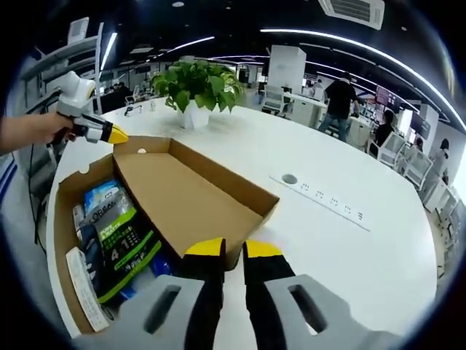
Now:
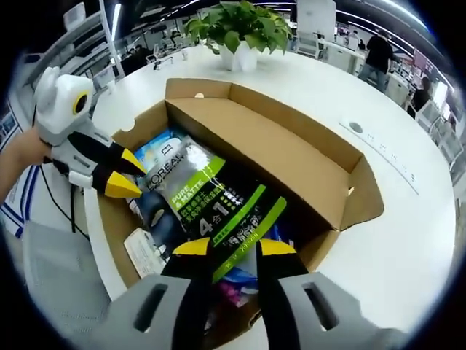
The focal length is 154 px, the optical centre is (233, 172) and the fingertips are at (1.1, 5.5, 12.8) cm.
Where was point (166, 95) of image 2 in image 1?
[114, 150]
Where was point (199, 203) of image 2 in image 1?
[115, 237]
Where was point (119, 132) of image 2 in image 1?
[77, 173]
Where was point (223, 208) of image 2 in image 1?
[126, 243]
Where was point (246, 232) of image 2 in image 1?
[136, 262]
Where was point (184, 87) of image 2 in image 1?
[129, 144]
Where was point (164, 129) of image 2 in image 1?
[111, 178]
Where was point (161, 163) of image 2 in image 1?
[101, 205]
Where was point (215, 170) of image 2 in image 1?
[129, 216]
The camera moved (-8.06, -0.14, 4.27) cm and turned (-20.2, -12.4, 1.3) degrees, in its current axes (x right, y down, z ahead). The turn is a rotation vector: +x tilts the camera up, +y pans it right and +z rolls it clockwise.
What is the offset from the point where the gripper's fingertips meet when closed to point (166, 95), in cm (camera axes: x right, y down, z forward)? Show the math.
In image 1: (114, 150)
Lens distortion: too large to triangulate
Depth by eye ≈ 22.1 cm
Right of the camera ≈ -11.5 cm
Down from the camera ≈ -13.0 cm
From the fingertips = (right, down, depth) - fingertips = (-11.5, -13.0, 22.1) - (1.1, 5.5, 12.8) = (-12.6, -18.5, 9.3) cm
Would closing now pinch that exact spot? no
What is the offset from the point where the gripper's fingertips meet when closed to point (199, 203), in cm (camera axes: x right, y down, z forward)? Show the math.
In image 1: (115, 237)
Lens distortion: too large to triangulate
Depth by eye ≈ 14.5 cm
Right of the camera = (x - centre x) * depth / focal length = (199 - 233) * 14.5 / 154 = -3.2 cm
Down from the camera = (y - centre y) * depth / focal length = (203 - 172) * 14.5 / 154 = 2.9 cm
From the fingertips = (right, down, depth) - fingertips = (-3.2, 2.9, 14.5) - (1.1, 5.5, 12.8) = (-4.3, -2.6, 1.7) cm
Would closing now pinch that exact spot? no
